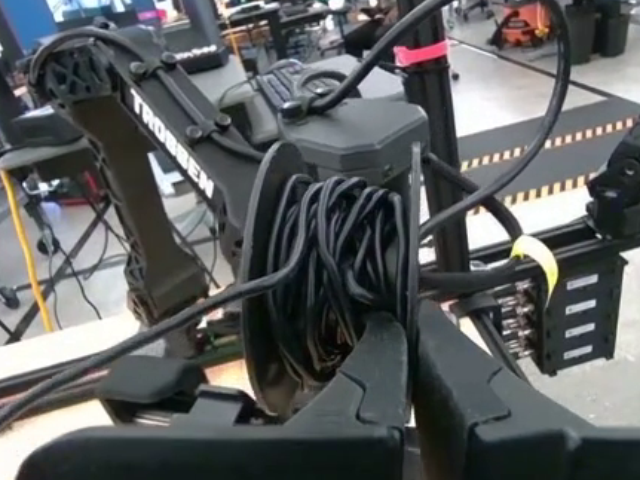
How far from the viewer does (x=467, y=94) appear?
11.694ft

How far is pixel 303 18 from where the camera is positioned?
3274 mm

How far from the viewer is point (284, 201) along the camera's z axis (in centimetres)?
12.8

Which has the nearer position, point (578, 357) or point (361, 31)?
point (578, 357)

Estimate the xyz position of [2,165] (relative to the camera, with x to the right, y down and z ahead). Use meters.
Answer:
(-0.574, -0.135, 0.927)

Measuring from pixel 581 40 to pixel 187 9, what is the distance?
3379mm

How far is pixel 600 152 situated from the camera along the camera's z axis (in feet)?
7.476

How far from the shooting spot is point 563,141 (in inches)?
98.02

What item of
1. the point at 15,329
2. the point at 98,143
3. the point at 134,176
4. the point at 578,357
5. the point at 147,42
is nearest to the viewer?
the point at 147,42

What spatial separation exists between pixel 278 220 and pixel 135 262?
457 millimetres

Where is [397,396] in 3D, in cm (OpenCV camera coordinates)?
(1.1, 2.1, 6.4)

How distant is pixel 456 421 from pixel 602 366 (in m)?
1.500

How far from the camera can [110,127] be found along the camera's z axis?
42.6 centimetres

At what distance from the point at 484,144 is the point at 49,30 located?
89.60 inches

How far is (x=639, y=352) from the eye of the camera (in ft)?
4.284

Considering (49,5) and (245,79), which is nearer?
(49,5)

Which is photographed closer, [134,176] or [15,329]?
[134,176]

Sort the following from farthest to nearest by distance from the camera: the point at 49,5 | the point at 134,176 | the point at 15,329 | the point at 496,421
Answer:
the point at 15,329 > the point at 49,5 > the point at 134,176 > the point at 496,421

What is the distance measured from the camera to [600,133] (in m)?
2.488

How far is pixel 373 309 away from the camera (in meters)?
0.112

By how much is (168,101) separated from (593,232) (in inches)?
22.93

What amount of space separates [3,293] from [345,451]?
303.4cm

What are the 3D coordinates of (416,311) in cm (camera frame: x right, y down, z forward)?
(2.0, 1.5, 9.7)
